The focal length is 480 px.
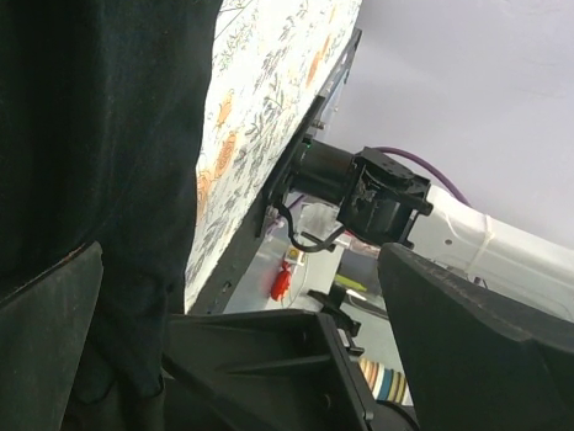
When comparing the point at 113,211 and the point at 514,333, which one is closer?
the point at 514,333

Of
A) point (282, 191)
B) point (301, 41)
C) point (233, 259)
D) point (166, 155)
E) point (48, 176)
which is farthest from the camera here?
point (282, 191)

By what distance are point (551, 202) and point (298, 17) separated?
2.038ft

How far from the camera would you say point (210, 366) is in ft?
0.595

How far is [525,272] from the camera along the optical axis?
46.8 centimetres

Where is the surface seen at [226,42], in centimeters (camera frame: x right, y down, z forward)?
(-2.7, -7.8, 21.3)

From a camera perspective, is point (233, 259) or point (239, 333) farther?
point (233, 259)

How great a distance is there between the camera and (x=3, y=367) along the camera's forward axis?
0.290 ft

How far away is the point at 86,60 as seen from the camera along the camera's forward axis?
0.089m

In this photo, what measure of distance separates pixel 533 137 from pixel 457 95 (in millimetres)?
126

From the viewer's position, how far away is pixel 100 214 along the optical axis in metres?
0.130

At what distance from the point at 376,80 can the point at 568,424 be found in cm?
74.2

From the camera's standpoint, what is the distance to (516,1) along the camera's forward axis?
2.042 ft

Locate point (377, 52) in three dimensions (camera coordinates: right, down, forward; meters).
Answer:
(0.136, -0.246, 0.731)

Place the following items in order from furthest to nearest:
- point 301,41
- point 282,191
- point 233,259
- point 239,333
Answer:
1. point 282,191
2. point 233,259
3. point 301,41
4. point 239,333

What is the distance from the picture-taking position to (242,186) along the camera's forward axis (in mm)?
357

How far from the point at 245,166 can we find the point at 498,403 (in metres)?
0.273

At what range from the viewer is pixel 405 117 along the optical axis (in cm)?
79.0

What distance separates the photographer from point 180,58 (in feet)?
0.434

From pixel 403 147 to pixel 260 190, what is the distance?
45.0 centimetres

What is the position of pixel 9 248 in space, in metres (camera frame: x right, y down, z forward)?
(-0.064, 0.008, 0.107)

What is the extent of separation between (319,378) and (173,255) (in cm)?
8.0

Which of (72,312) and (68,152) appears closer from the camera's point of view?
(68,152)
